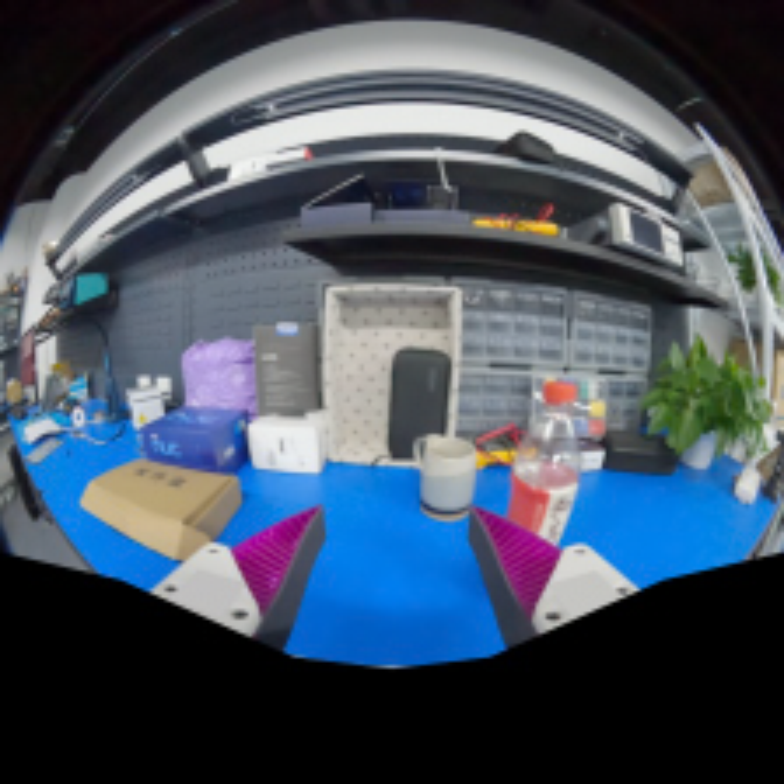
**Question:** need width of the white cup at x=446, y=467
Answer in centimeters. Just the number.
**Answer:** 7.4

**Question:** Can you tell how far the white cup at x=446, y=467 is from the camera? Answer in centimeters. Just the number.
**Answer:** 39.8

**Question:** Give the 3D distance separating the brown box at x=169, y=509 and the white cup at x=446, y=467. Answer in centimeters. Just the number.
**Answer:** 37.0

